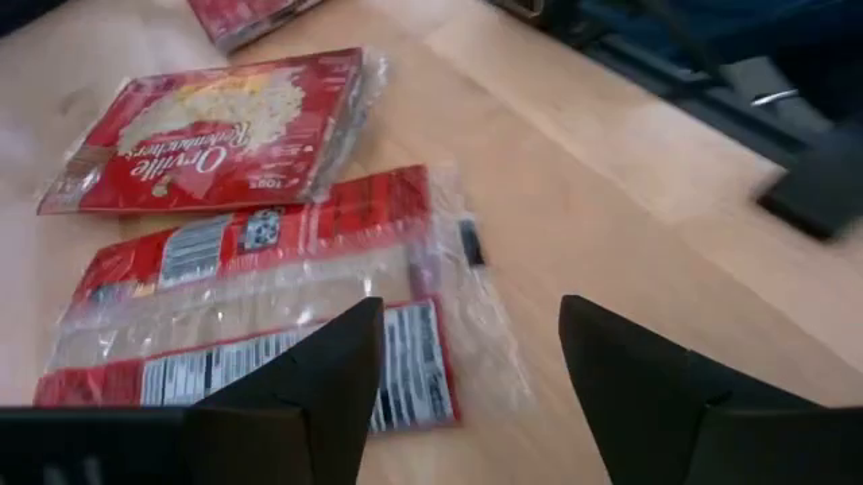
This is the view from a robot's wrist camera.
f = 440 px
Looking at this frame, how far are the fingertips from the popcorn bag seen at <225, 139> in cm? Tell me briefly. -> The distance separating the popcorn bag seen at <225, 139> from the fingertips is 18.2 centimetres.
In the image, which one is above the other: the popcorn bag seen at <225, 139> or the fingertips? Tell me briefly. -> In the image, the popcorn bag seen at <225, 139> is above the fingertips.
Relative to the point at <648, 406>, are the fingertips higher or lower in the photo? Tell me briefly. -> The fingertips are higher in the photo.
